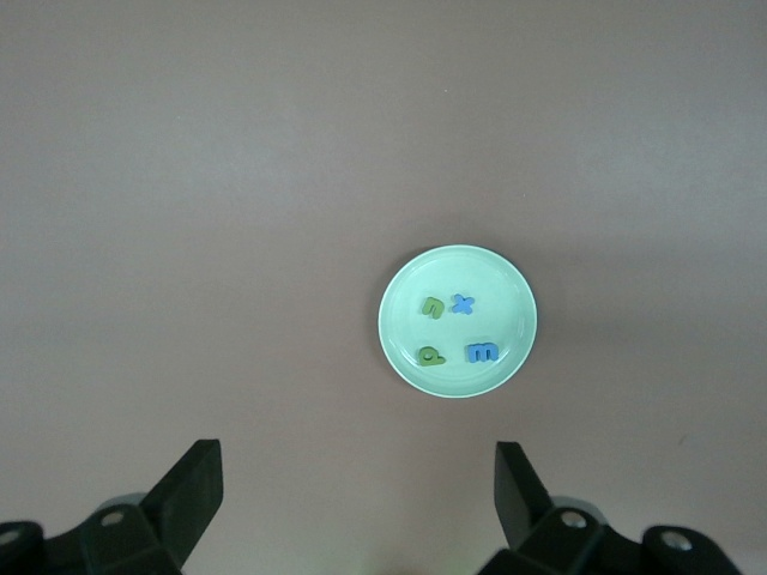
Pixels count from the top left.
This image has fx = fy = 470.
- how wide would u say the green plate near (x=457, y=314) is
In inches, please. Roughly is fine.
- 8 inches, roughly.
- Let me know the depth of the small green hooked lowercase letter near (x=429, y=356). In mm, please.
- I'd estimate 615 millimeters.
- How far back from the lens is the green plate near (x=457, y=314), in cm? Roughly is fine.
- I'd say 61 centimeters.
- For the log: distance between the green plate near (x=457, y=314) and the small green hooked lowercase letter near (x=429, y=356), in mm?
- Estimated: 66 millimeters.
